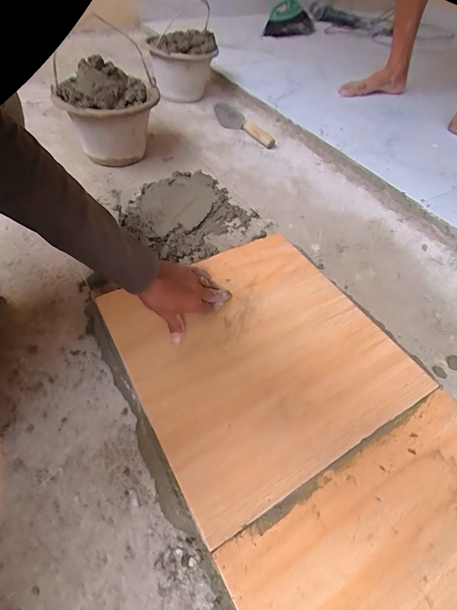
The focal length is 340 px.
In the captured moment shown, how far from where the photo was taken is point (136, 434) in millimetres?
465

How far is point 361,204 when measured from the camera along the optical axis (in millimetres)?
882

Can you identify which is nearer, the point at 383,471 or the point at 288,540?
the point at 288,540

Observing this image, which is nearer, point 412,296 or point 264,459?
point 264,459

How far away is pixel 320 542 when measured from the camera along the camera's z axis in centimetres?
39.6

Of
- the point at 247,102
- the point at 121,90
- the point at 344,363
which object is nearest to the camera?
the point at 344,363

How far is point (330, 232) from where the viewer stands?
0.808 m

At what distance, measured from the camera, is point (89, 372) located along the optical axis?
1.703ft

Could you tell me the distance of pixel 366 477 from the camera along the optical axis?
440 millimetres

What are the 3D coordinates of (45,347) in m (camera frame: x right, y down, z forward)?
(-0.302, 0.068, 0.553)

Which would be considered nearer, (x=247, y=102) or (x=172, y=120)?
(x=172, y=120)

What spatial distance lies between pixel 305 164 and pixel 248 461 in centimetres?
85.0

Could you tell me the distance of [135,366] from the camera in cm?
51.0

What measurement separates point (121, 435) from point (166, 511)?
11.3cm

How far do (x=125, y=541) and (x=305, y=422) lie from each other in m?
0.262

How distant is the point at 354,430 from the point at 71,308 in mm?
489

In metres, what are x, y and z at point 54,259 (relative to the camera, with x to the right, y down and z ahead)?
(-0.354, -0.093, 0.674)

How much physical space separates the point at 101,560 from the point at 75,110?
2.773ft

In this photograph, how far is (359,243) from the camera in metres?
0.783

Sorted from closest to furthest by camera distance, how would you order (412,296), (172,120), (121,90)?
(412,296), (121,90), (172,120)

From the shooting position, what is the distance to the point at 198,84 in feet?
4.005

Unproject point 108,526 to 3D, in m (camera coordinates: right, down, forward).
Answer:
(-0.142, 0.261, 0.408)

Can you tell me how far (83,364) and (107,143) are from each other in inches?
22.54
